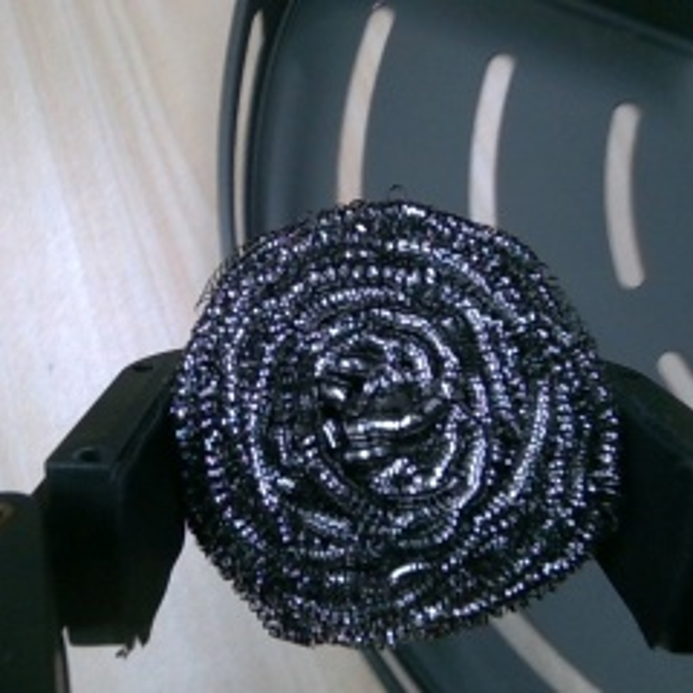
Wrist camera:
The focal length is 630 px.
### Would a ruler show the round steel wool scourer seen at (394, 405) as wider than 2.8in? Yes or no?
no

